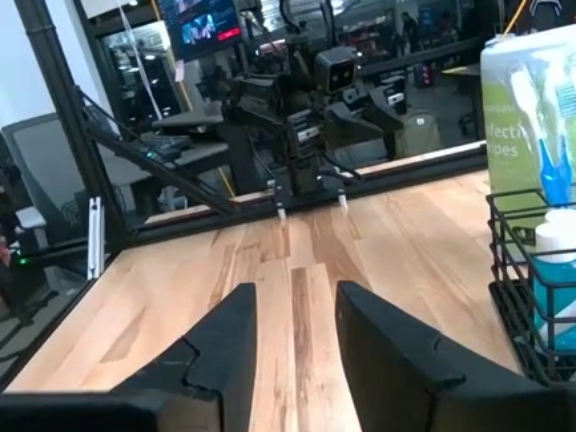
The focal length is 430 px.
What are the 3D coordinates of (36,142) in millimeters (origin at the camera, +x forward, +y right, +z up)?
(2008, -1217, 355)

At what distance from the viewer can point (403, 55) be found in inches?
150.20

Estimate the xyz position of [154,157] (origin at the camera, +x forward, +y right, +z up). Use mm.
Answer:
(746, -234, 103)

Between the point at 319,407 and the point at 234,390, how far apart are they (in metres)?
0.29

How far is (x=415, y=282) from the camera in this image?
18.22 inches

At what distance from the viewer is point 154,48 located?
359.1 centimetres

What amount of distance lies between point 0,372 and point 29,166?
1852mm

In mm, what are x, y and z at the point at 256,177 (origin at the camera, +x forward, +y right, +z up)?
(1380, -104, 123)

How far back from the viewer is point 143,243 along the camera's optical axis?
0.79 m

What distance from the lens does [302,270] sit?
546 mm

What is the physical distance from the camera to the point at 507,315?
367 mm

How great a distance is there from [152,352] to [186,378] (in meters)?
0.42

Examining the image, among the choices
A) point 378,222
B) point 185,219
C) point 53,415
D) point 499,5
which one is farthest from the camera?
point 499,5

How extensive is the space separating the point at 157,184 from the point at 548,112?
3.283 feet

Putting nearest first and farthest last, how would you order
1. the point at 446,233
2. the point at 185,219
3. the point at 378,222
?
the point at 446,233 < the point at 378,222 < the point at 185,219

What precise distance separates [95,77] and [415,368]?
4.12m

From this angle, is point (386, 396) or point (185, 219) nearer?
point (386, 396)

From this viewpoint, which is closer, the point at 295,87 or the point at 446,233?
the point at 446,233

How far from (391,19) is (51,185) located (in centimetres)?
307.0

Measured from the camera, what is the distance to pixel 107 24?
3.55 meters

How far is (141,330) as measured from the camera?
49.2 cm

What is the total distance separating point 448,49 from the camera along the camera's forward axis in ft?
12.29

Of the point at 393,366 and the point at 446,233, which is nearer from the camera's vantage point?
the point at 393,366
